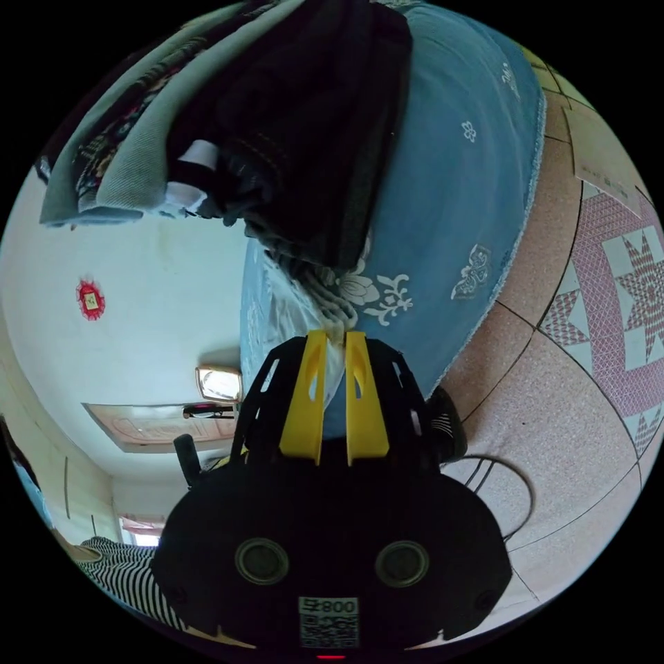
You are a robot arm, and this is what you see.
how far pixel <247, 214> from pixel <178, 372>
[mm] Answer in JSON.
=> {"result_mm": 1872}
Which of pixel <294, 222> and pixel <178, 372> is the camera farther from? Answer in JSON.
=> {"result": "pixel <178, 372>"}
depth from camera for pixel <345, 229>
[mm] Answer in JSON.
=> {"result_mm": 154}
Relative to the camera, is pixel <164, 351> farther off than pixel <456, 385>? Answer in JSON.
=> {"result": true}
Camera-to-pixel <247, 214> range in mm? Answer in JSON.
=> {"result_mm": 138}
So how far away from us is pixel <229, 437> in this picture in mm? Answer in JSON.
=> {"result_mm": 2449}
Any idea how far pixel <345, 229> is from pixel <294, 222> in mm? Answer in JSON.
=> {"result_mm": 44}
